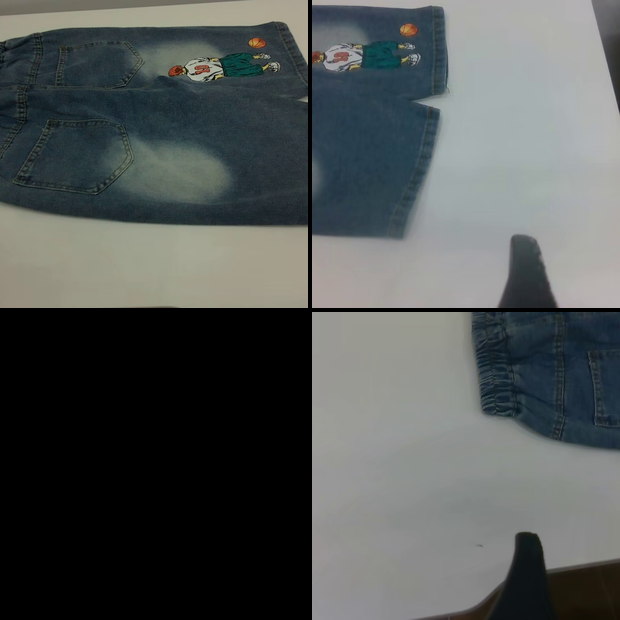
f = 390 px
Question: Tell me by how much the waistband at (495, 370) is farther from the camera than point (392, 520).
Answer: 6.7 cm.

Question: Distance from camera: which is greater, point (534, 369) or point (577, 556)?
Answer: Point (534, 369).

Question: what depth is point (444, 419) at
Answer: 48.4 cm.

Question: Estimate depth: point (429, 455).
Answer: 45.9 cm.

